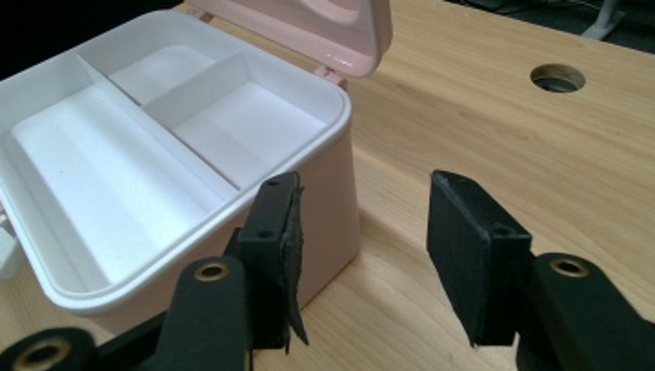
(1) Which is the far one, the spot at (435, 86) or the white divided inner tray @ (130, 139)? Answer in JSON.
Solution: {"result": "spot at (435, 86)"}
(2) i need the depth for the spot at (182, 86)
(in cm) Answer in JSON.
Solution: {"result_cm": 24.2}
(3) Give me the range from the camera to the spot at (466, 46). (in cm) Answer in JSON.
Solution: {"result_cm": 44.5}
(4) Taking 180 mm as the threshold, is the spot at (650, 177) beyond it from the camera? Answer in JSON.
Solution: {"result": true}
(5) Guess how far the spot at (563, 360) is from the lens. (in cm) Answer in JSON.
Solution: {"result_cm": 5.5}
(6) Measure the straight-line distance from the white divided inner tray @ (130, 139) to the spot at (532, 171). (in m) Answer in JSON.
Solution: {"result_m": 0.299}
